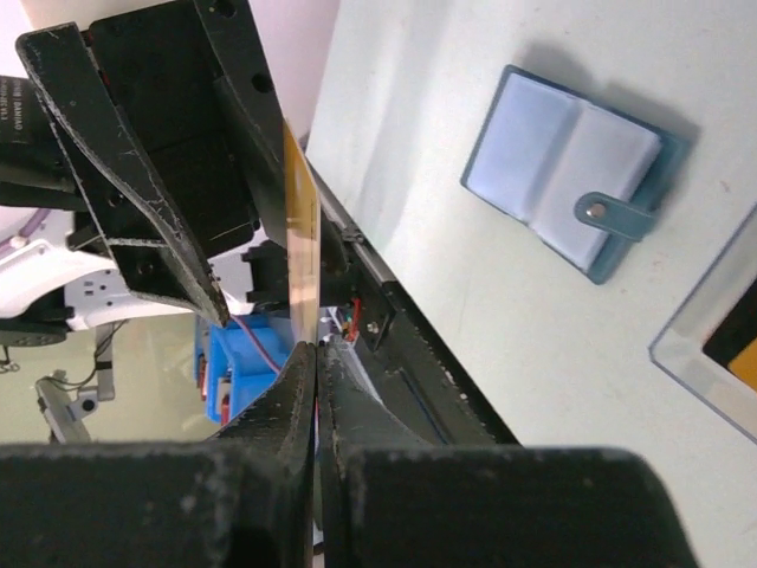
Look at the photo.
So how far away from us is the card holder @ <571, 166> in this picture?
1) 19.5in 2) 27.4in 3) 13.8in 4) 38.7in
3) 13.8in
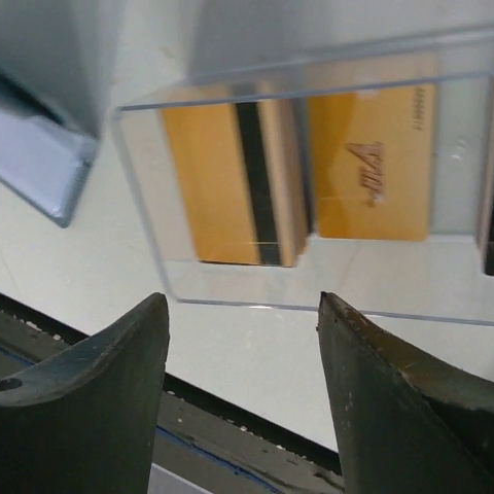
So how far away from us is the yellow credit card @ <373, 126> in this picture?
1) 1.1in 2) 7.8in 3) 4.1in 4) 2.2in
2) 7.8in
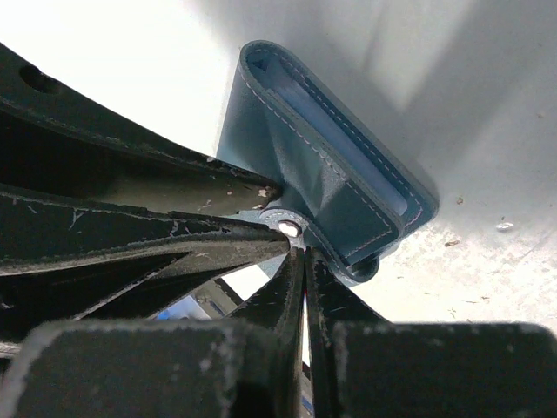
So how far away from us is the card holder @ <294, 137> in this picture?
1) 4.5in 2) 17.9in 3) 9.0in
1) 4.5in
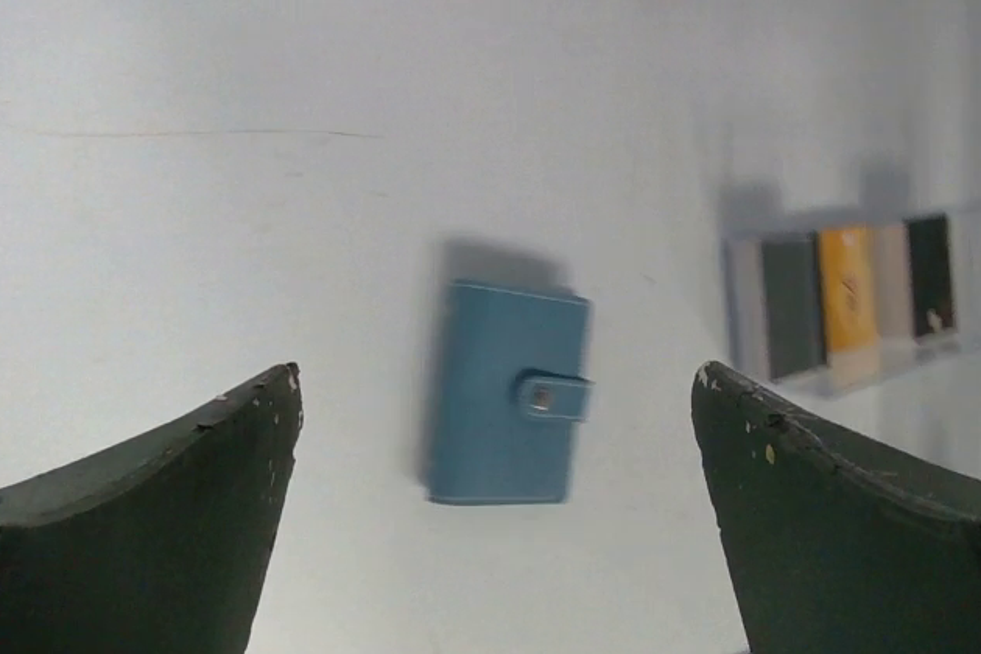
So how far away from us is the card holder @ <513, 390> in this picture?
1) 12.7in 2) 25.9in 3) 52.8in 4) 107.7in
1) 12.7in
